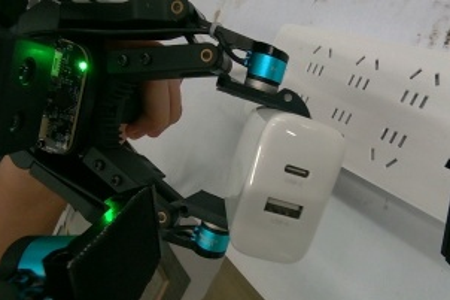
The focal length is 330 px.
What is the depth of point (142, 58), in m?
0.132
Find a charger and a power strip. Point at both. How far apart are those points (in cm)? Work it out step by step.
Charger: pixel (286, 194), depth ≈ 10.0 cm
Power strip: pixel (435, 96), depth ≈ 18.3 cm
Gap in the image plane ≈ 10.4 cm
Depth gap = 18.3 - 10.0 = 8.3 cm
Distance = sqrt(gap in the image plane^2 + depth gap^2) = sqrt(10.4^2 + 8.3^2) = 13.3 cm
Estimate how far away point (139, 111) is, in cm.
18.5
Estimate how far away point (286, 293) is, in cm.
26.2
